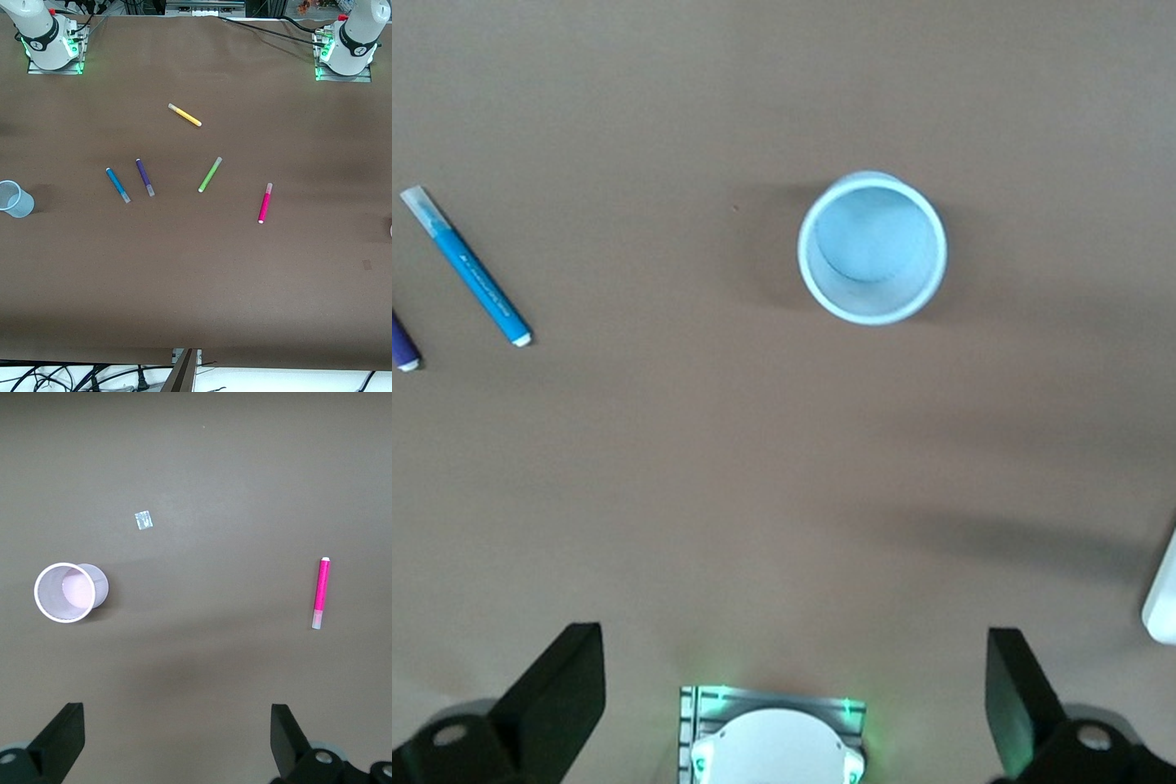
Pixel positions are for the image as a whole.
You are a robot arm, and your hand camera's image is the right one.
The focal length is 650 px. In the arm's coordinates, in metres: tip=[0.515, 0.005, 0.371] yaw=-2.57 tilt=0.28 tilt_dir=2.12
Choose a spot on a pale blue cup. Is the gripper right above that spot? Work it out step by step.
Pale blue cup: pixel (873, 248)
Going straight down, the gripper lands at: (828, 300)
Error right in the image ≈ 0.035 m
Error up in the image ≈ 0.041 m
Image right, in the arm's axes = (cos(yaw), sin(yaw)) = (cos(-2.57), sin(-2.57)) = (-0.841, -0.541)
Image up, in the arm's axes = (-sin(yaw), cos(yaw)) = (0.541, -0.841)
Move = error right × image right + error up × image up = 0.035 × (-0.841, -0.541) + 0.041 × (0.541, -0.841) = (-0.007, -0.053) m
Target = tip + move = (0.515, 0.005) + (-0.007, -0.053) = (0.508, -0.048) m
Length of the move = √((-0.007)² + (-0.053)²) = 0.053 m
Lined up (within 0.02 m)? 0.053 ≥ 0.02, so no
